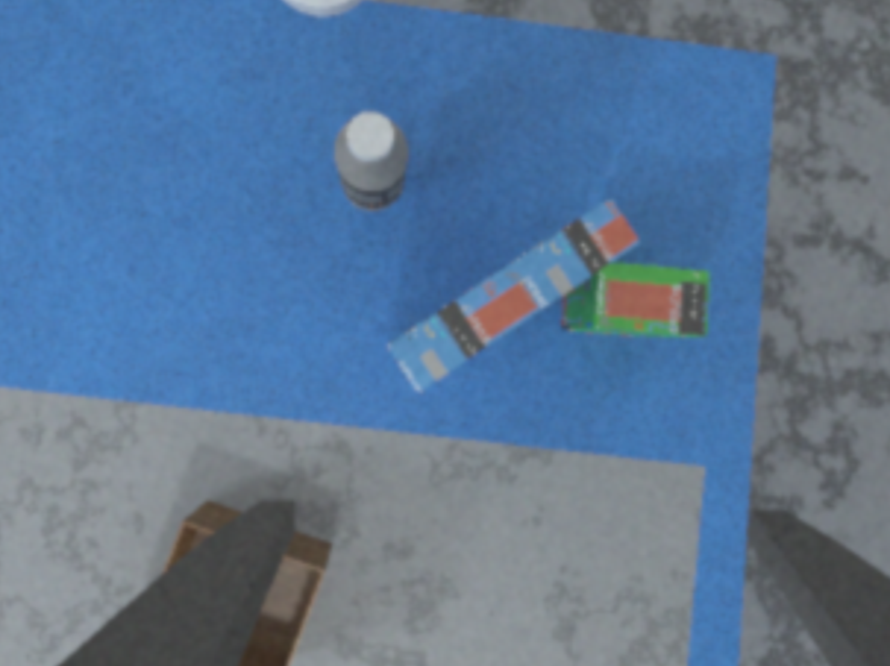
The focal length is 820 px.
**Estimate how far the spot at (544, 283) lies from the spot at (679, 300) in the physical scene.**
about 0.173 metres

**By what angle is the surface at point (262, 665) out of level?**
about 90 degrees

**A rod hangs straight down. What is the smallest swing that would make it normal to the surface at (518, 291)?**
about 0 degrees

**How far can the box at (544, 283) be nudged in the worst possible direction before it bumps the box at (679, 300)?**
about 0.009 metres

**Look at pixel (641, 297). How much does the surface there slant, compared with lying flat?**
about 0 degrees

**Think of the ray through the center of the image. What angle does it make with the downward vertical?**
about 4 degrees

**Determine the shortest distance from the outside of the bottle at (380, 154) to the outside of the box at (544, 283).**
about 0.094 metres

